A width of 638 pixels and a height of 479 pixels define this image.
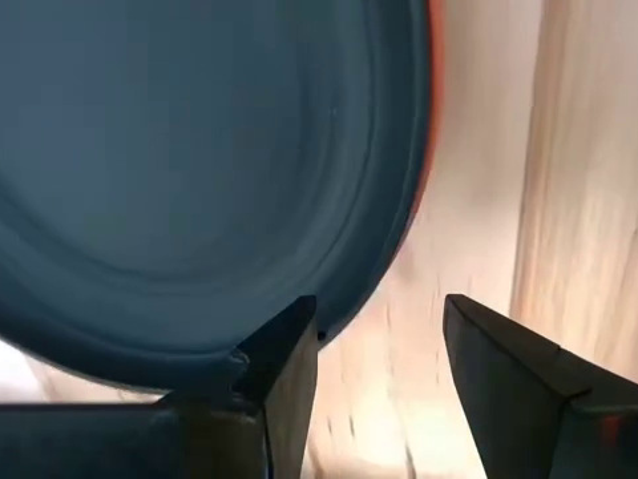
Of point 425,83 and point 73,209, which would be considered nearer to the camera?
point 425,83

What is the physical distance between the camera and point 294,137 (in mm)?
126

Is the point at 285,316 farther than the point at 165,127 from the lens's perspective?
No

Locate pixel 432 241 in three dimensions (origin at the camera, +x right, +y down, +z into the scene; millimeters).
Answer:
(35, 1, 132)

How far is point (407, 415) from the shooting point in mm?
175

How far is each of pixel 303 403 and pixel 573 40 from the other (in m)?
0.100

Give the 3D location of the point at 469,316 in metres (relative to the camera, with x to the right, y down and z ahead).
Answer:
(0.032, 0.016, 0.090)

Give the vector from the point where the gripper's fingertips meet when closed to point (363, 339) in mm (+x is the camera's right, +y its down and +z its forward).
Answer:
(1, 18, 53)

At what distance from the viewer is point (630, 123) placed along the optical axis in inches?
3.90

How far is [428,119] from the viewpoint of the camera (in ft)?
0.370

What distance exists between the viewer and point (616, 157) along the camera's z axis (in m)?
0.104

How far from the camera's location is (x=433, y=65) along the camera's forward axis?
10.7 cm

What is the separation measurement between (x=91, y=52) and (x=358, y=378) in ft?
0.479

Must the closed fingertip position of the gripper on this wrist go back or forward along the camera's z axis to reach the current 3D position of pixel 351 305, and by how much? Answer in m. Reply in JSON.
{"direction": "forward", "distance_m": 0.033}

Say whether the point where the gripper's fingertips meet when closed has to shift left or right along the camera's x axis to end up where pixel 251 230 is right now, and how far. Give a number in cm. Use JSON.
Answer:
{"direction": "left", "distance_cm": 3.8}

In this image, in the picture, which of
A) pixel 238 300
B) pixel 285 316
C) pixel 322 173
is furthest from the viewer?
pixel 238 300

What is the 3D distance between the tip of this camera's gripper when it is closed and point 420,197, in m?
0.039

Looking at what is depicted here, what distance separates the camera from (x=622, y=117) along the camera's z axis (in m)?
0.099

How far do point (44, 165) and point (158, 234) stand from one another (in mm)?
47

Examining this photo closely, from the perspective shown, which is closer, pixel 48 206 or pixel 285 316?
pixel 285 316

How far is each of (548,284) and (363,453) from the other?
12.1 centimetres

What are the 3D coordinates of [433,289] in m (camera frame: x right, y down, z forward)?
(0.038, 0.016, 0.140)

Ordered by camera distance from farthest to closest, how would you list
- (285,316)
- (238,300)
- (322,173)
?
(238,300)
(322,173)
(285,316)

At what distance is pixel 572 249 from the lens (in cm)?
11.9

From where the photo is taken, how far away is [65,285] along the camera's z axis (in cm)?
17.8

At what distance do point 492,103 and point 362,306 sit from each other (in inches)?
2.88

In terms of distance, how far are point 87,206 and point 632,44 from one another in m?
0.171
